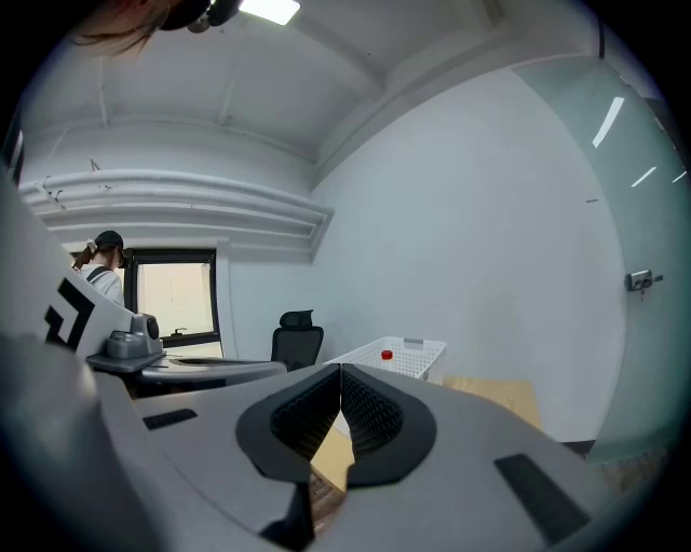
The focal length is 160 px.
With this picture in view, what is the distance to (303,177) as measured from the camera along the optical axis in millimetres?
1838

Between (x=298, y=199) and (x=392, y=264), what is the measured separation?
953 millimetres

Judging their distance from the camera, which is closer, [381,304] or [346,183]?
[381,304]

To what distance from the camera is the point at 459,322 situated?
81.3 cm

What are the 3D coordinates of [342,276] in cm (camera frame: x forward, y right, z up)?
(148.5, -2.2, 4.4)

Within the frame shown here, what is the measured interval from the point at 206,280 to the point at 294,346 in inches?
43.82

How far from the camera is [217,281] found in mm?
1203

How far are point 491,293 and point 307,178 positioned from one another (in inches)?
86.91

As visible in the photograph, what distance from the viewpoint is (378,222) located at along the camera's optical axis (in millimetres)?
1197

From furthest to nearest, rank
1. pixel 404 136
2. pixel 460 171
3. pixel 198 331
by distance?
pixel 198 331 → pixel 404 136 → pixel 460 171

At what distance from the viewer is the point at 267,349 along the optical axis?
140.8 centimetres

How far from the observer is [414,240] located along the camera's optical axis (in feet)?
3.29

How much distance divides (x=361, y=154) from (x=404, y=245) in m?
0.98

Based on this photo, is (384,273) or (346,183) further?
(346,183)

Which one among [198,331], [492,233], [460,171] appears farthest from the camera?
[198,331]

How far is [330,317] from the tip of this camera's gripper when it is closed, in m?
1.54

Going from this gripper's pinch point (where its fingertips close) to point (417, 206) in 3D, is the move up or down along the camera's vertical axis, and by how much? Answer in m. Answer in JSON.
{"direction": "up", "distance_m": 0.548}

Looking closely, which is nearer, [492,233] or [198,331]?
[492,233]

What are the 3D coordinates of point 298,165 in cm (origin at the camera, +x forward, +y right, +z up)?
(180.1, -59.8, 149.2)

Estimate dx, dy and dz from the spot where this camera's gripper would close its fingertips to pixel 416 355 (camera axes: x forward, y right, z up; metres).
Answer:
(0.430, 0.265, -0.215)

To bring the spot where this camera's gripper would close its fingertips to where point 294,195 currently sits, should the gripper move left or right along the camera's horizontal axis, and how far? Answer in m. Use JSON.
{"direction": "left", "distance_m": 0.427}

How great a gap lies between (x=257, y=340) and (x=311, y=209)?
4.312 ft

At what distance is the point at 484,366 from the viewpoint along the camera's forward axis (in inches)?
27.28

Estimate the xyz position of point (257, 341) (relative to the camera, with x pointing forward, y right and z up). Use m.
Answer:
(1.363, -0.812, -0.556)

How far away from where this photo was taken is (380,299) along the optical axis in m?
1.21

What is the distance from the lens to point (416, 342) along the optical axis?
0.54 meters

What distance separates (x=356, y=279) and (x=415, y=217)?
2.189ft
